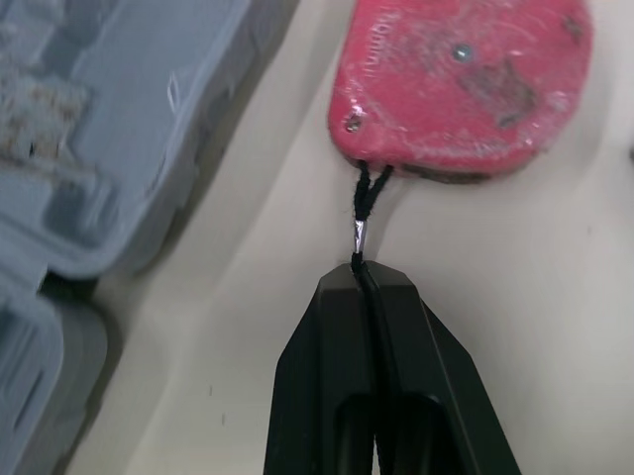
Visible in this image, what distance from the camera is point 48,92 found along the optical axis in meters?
0.129

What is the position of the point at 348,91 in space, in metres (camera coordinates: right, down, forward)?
(0.007, -0.036, 0.096)

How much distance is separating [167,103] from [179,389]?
0.081 meters

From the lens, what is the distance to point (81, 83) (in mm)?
127

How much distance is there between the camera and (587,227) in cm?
8.9

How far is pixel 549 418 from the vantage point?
83mm

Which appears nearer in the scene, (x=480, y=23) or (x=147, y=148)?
(x=480, y=23)

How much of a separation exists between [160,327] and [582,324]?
104mm

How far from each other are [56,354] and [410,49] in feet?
0.374

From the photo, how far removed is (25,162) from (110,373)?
0.072m

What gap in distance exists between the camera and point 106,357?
0.363 ft

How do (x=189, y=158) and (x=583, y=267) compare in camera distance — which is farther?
(x=189, y=158)

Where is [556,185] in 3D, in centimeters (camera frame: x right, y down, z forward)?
(5.4, -1.2, 9.0)

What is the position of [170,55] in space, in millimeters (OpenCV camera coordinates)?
(-45, -55, 119)

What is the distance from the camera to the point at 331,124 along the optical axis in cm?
9.9

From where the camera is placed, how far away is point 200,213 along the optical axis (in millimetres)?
110

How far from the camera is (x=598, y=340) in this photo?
0.084 metres

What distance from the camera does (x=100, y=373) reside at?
110 mm

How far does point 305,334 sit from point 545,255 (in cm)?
5.8
